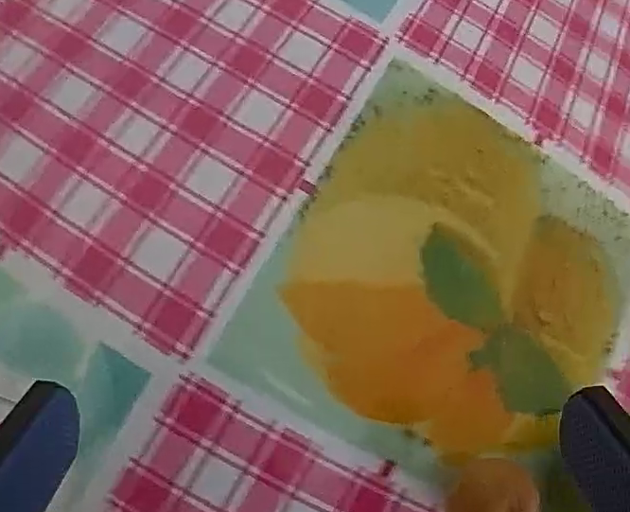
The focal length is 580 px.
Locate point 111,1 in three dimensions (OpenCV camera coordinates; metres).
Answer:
(-0.068, -0.083, 0.170)

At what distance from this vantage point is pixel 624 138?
0.641ft

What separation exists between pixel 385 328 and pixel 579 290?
0.068 metres

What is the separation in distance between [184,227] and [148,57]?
2.25 inches

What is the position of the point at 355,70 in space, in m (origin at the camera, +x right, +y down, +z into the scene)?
(0.013, -0.059, 0.179)

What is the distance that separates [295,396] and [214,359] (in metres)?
0.023

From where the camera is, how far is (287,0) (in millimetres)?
181

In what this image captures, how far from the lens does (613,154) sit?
19.2 centimetres

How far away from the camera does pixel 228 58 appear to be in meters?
0.172

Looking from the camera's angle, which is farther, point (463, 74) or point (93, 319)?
point (463, 74)

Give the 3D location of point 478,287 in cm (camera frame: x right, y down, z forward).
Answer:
(4.9, 1.0, 16.9)

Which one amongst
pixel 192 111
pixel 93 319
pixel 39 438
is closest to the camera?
pixel 39 438

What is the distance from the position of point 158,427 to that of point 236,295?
0.134 ft

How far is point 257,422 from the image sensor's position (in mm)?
147

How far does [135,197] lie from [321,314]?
0.199 feet

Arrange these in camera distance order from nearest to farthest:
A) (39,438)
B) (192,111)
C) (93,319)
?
(39,438), (93,319), (192,111)

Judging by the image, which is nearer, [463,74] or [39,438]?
[39,438]

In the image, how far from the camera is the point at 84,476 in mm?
134

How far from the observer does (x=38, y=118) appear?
0.512 feet

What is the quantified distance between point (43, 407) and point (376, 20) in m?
0.158

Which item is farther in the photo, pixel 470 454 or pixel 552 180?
pixel 552 180

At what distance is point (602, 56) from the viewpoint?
20.4cm

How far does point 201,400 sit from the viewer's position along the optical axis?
14.6 cm
